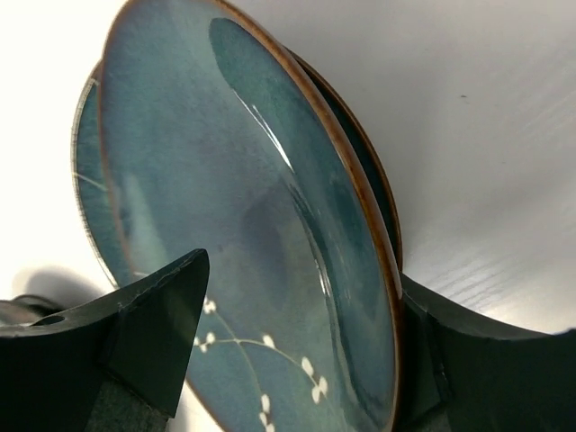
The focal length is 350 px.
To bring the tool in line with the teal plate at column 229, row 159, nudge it left.
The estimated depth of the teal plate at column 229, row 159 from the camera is 16.9 centimetres.
